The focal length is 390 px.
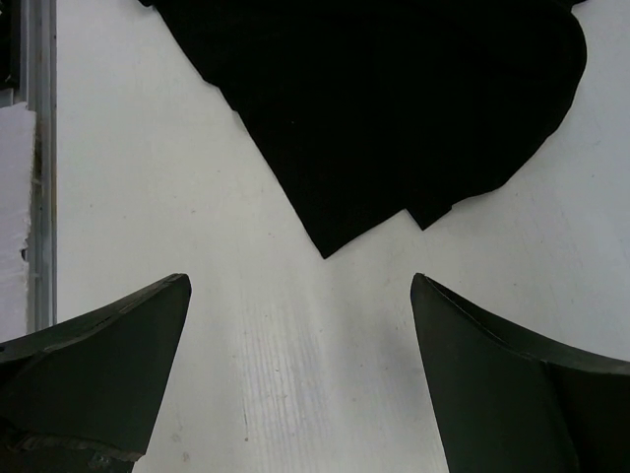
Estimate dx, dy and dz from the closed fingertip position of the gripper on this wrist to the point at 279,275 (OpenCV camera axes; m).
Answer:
(-0.022, 0.009, 0.154)

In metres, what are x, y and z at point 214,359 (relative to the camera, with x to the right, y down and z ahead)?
(-0.078, 0.090, 0.296)

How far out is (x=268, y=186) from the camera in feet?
1.063

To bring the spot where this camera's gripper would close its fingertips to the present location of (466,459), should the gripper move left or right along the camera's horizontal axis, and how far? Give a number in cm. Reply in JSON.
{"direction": "right", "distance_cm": 4.5}

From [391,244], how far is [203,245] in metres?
0.154

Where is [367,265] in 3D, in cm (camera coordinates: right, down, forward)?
(4.0, 1.8, 29.3)

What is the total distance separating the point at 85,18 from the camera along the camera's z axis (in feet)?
1.354

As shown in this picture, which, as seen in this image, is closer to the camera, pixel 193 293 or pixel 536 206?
pixel 536 206

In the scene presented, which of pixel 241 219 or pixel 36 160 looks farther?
pixel 36 160

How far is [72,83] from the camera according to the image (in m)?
0.393

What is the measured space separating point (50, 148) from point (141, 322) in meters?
0.360

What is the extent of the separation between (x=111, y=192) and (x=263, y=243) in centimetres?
15.7

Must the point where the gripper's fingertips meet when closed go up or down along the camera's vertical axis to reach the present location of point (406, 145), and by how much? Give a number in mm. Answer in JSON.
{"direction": "up", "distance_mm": 90}

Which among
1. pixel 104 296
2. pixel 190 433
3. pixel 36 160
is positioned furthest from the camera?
pixel 36 160

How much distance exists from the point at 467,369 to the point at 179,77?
0.373 metres

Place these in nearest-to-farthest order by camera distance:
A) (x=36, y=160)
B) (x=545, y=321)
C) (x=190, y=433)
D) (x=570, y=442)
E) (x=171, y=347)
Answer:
(x=570, y=442) < (x=171, y=347) < (x=545, y=321) < (x=190, y=433) < (x=36, y=160)

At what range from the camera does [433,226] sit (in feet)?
0.958

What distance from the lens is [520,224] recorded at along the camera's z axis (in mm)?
281

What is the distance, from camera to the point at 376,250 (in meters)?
0.295

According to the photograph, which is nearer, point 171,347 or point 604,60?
point 171,347

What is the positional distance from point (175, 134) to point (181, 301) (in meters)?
0.255

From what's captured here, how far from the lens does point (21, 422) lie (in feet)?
0.217

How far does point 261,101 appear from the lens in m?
0.335

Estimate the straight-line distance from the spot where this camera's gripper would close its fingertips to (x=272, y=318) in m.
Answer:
0.155

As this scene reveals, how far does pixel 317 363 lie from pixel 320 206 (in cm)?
12.0

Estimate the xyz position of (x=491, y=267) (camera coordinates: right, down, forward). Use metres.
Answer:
(0.127, 0.018, 0.277)

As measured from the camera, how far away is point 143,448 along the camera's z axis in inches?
4.48
